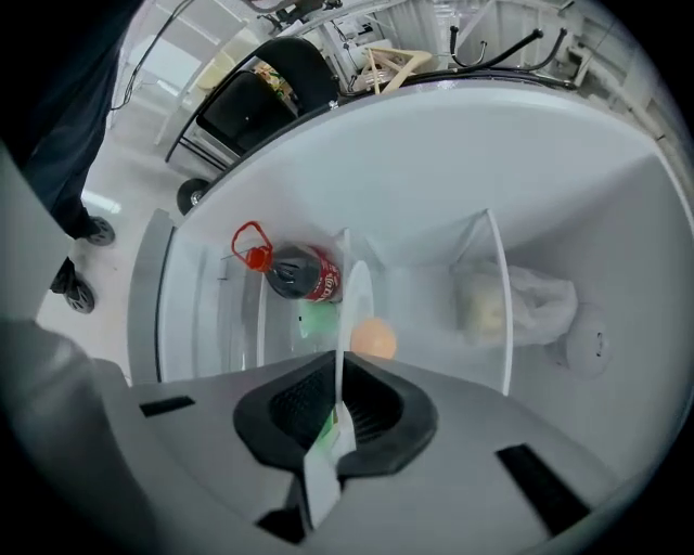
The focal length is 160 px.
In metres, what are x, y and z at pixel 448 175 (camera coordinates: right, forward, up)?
(0.099, 0.132, 0.098)

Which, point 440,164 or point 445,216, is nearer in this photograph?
point 440,164

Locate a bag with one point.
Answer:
(542, 307)

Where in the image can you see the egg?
[374, 339]

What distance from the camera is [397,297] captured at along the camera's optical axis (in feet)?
1.520

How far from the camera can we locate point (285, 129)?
0.116 m

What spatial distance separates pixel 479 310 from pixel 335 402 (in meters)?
0.307

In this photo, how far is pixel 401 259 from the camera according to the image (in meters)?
0.392

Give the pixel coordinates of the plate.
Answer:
(357, 298)

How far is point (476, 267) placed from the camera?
1.173 ft

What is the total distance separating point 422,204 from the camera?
18.2 centimetres

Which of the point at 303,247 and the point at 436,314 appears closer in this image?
the point at 303,247

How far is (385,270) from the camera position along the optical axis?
18.78 inches

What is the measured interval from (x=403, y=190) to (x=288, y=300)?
0.297 metres

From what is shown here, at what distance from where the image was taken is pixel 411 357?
42.1cm

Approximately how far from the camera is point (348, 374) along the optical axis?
0.306 ft

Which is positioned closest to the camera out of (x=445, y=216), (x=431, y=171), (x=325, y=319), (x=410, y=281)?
(x=431, y=171)

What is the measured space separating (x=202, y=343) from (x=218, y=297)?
0.355ft

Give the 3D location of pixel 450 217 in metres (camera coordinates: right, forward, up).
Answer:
(0.145, 0.202, 0.081)

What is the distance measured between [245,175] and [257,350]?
279 mm
